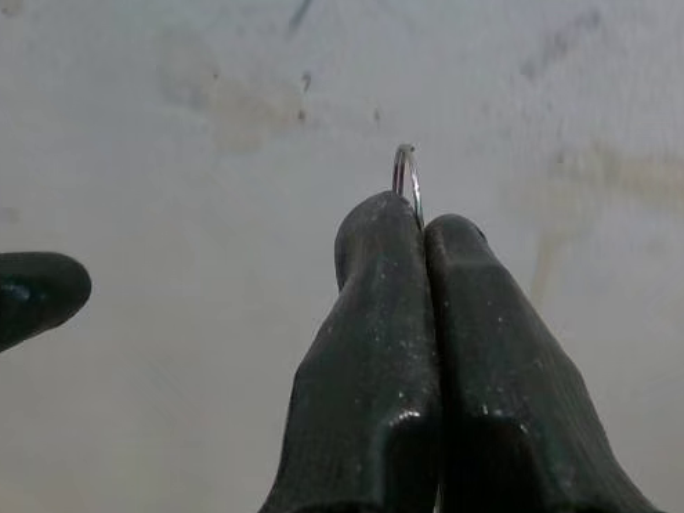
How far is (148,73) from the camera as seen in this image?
0.422 m

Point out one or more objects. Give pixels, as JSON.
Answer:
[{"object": "key ring", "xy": [408, 174]}]

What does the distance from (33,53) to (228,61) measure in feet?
0.584

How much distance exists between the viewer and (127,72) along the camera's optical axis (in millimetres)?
428

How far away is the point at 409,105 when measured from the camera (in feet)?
1.170

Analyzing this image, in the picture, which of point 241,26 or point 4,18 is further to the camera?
point 4,18

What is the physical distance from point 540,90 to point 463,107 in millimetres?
48

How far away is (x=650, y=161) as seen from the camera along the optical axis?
31.6cm

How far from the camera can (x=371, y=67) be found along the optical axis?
35.6 cm

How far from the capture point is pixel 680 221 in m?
0.324

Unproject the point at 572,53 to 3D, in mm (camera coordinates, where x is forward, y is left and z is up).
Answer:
(306, -132, 116)

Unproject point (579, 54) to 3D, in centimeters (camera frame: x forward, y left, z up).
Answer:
(30.5, -13.6, 11.5)

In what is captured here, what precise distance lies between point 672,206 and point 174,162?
1.165 feet

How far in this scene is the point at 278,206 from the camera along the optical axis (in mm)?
428

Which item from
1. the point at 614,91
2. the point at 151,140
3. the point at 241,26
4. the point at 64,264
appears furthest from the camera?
the point at 151,140

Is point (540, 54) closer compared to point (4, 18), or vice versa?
point (540, 54)

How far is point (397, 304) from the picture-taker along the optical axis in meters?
0.067

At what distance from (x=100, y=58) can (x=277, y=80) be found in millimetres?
150
